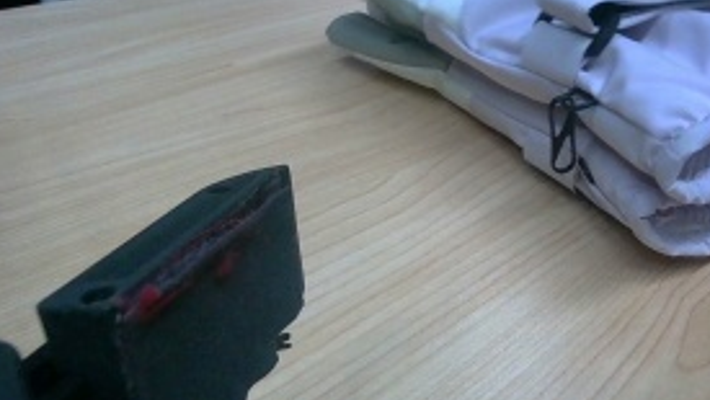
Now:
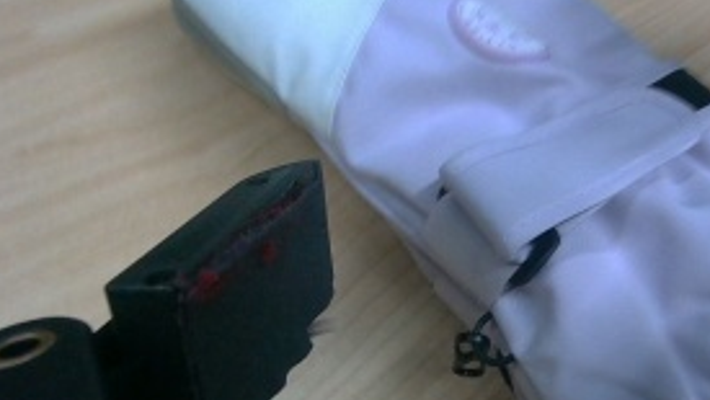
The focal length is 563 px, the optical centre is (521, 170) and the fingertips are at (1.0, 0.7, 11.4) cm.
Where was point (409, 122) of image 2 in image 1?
[515, 9]
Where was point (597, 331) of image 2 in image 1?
[650, 61]
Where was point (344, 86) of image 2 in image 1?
out of view
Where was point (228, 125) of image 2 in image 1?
[369, 93]
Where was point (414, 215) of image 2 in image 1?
[513, 56]
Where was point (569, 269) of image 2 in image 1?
[630, 47]
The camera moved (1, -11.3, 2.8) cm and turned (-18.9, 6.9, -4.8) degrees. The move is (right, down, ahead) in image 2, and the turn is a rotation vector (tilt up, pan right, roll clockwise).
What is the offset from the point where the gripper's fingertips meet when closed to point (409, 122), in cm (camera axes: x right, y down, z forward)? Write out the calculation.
Match in image 1: (515, 9)
Lens distortion: small
With the camera's turn undone = (515, 9) rotated by (18.9, -6.9, 4.8) degrees = (464, -228)
Disparity in y = -228 - 122 = -350 px
Pixels from centre = -228 - 170 = -398 px
Depth = (focal length × move down - pixels from centre × move ahead) / disparity = (563 × (-11.3) - (-398) × 2.8) / (-350) = (-6361.9 - (-1114.4)) / (-350) = -5247.5 / (-350) = 15.0 cm
Right of the camera = (x - centre x) × depth / focal length = (409 - 521) × 15.0 / 563 = -3.0 cm
Down from the camera = (y - centre y) × depth / focal length = (122 - 170) × 15.0 / 563 = -1.3 cm
From the fingertips = (right, down, depth) - fingertips = (-3.0, -1.3, 15.0) - (1.0, 0.7, 11.4) = (-4.0, -2.0, 3.6) cm
Is that point where the fingertips would close? no
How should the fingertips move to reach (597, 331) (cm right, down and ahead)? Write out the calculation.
Match in image 1: (650, 61)
Lens distortion: small
With the camera's turn undone = (650, 61) rotated by (18.9, -6.9, 4.8) degrees = (609, -138)
Disparity in y = -138 - 331 = -469 px
Pixels from centre = -138 - 170 = -308 px
Depth = (focal length × move down - pixels from centre × move ahead) / disparity = (563 × (-11.3) - (-308) × 2.8) / (-469) = (-6361.9 - (-862.4)) / (-469) = -5499.5 / (-469) = 11.7 cm
Right of the camera = (x - centre x) × depth / focal length = (597 - 521) × 11.7 / 563 = 1.6 cm
Down from the camera = (y - centre y) × depth / focal length = (331 - 170) × 11.7 / 563 = 3.3 cm
From the fingertips = (right, down, depth) - fingertips = (1.6, 3.3, 11.7) - (1.0, 0.7, 11.4) = (0.6, 2.6, 0.3) cm
Is that point where the fingertips would close? no
